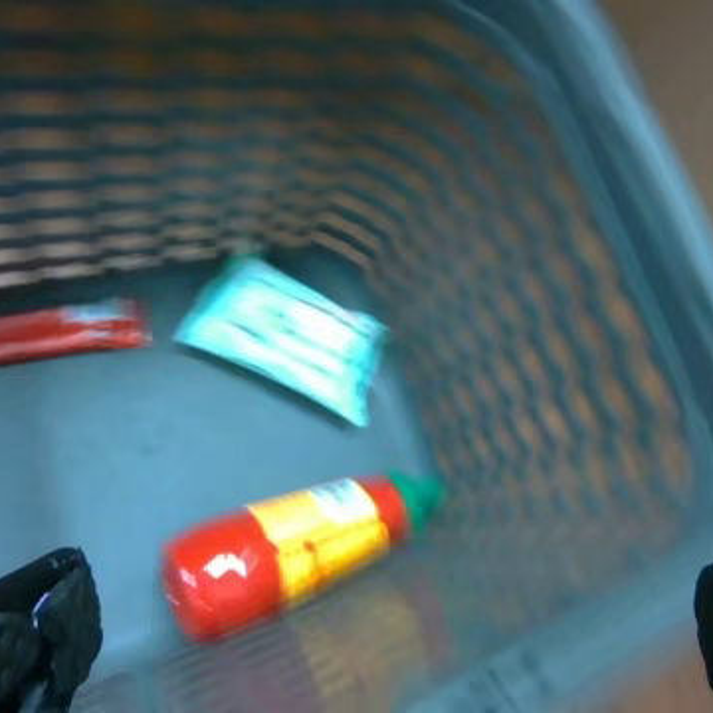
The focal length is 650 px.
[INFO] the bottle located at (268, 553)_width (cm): 6
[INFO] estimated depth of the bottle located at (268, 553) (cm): 35
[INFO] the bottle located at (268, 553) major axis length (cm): 18
